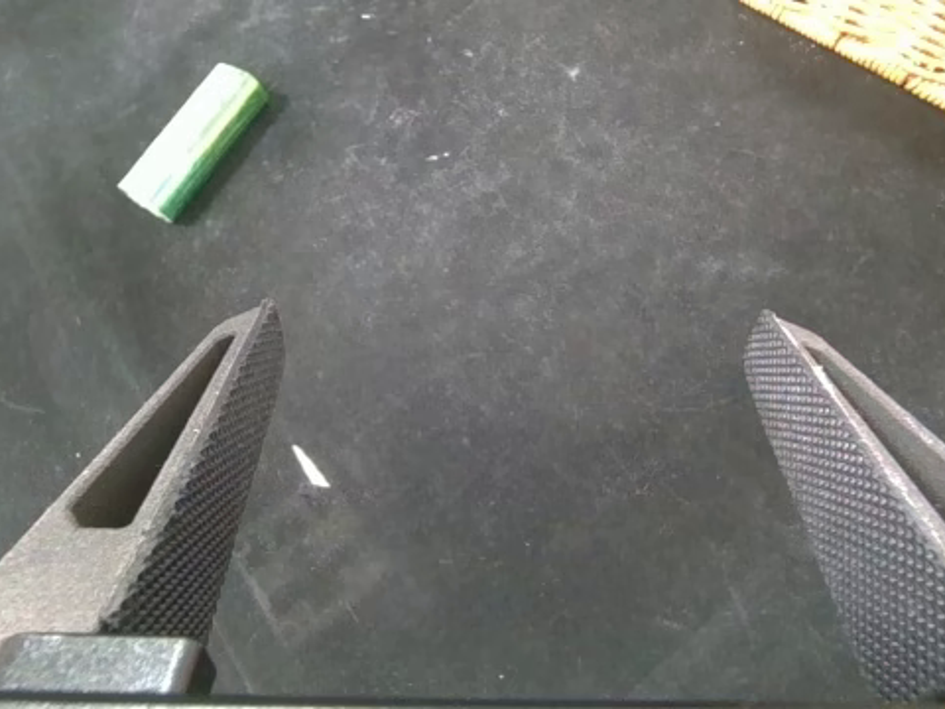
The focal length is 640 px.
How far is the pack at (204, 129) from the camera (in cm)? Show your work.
Physical size ≈ 8.4 cm
Edge pixels: (141, 208), (250, 73)
Size in the image = sqrt((250 - 141)^2 + (208 - 73)^2) = 174 px
Depth = focal length * physical size / size in the image = 640 * 8.4 / 174 = 30.9 cm
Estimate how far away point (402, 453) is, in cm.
24.7
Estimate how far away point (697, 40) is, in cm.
28.0
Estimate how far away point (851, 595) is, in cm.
9.7
